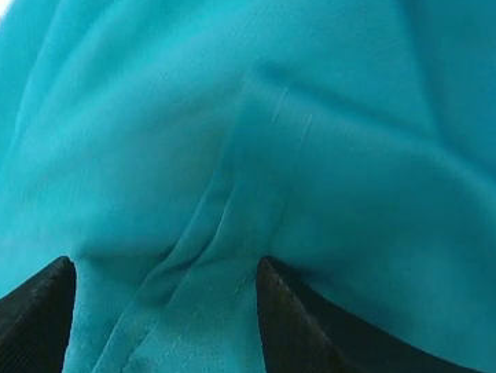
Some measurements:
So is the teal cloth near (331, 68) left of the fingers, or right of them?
right

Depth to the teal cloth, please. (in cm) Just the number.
12.9

